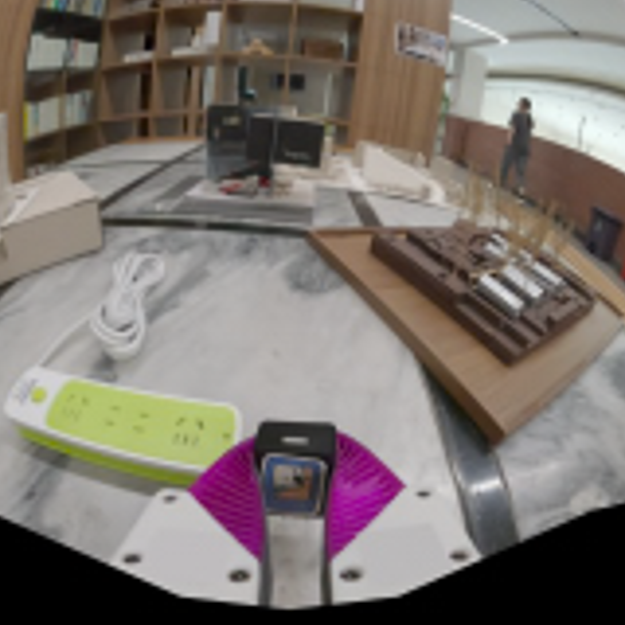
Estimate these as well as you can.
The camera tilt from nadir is 56°.
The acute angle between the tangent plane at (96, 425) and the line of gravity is 90°.
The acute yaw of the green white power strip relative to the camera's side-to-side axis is 1°.
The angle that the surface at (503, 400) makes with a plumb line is 90°.
